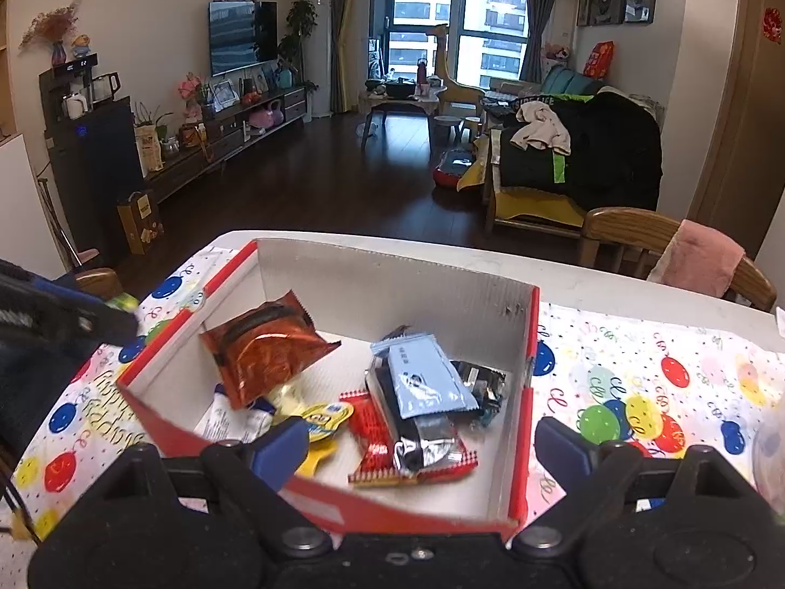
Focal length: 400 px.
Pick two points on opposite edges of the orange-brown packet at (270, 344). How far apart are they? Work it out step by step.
Physical size ≈ 6.5 cm
Edge pixels: (253, 308), (288, 381)
Apparent size = sqrt((288 - 253)^2 + (381 - 308)^2) = 81 px
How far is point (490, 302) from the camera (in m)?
0.355
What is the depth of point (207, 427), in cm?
29.7
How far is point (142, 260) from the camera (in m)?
1.822
